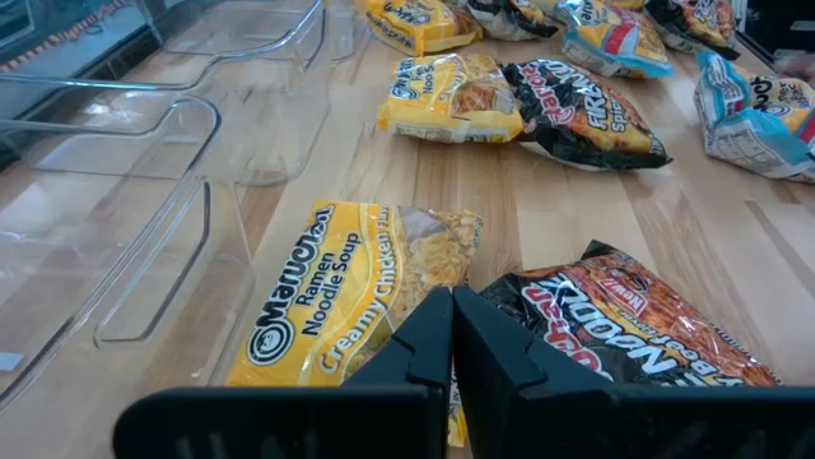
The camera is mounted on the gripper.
[request] Please tell me how far I should go up or down in the gripper's frame to center on the black-red packet at pixel (624, 324).
A. 2 in up
B. 2 in down
[reply] B. 2 in down
[request] left or right to line up w/ the black-red packet at pixel (624, 324)?
A. left
B. right
[reply] B. right
[request] I need the approach-axis distance from the fingertips to the black-red packet at pixel (624, 324).
A. 2 in
B. 7 in
C. 4 in
D. 3 in
[reply] D. 3 in
